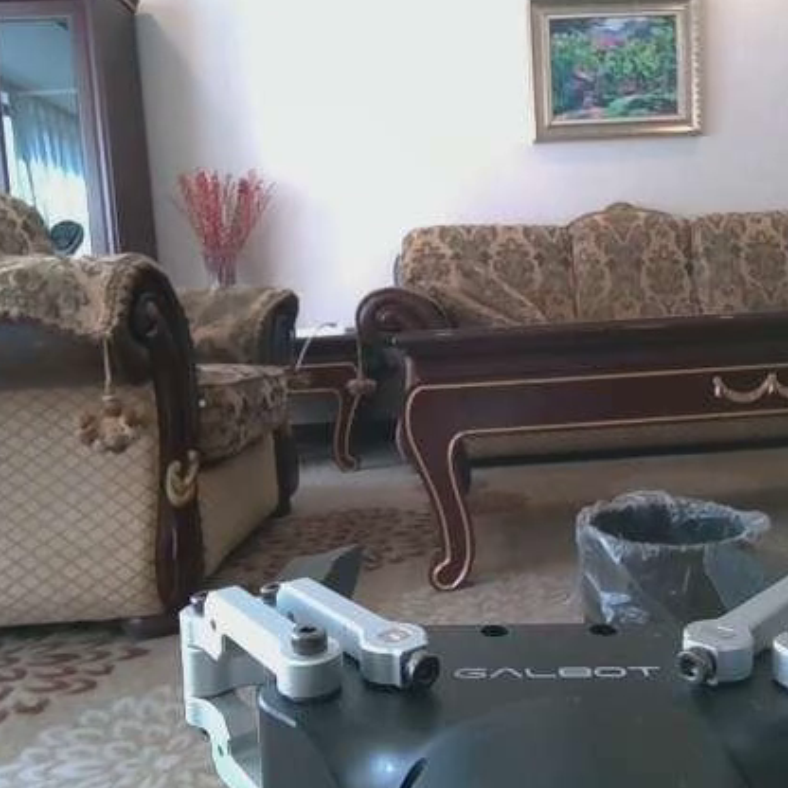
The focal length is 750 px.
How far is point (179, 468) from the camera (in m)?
1.321
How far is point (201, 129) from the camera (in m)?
3.393
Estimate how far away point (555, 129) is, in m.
3.464
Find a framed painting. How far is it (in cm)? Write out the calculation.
Position in the image: (614, 67)
Opposite edges: (532, 69), (701, 63)
Span in the image = √((701 - 532)² + (69 - 63)²) = 169 px
Actual span ≈ 78.5 cm
Depth = focal length · actual span / span in the image = 750 · 78.5 / 169 = 348.4 cm
